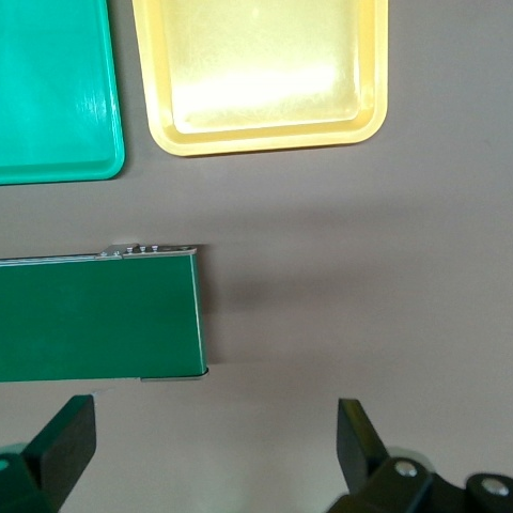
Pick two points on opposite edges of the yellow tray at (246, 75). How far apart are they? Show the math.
Actual size ≈ 26.4 cm
Opposite edges: (143, 77), (386, 77)
Apparent size = 386 - 143 = 243 px
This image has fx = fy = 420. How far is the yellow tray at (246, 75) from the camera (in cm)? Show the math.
Distance from the camera = focal length · actual size / apparent size = 420 · 26.4 / 243 = 45.6 cm
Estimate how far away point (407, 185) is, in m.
0.498
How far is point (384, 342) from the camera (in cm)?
55.2
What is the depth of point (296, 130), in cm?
47.3
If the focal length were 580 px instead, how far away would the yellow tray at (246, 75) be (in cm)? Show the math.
Distance from the camera = focal length · actual size / apparent size = 580 · 26.4 / 243 = 63.0 cm
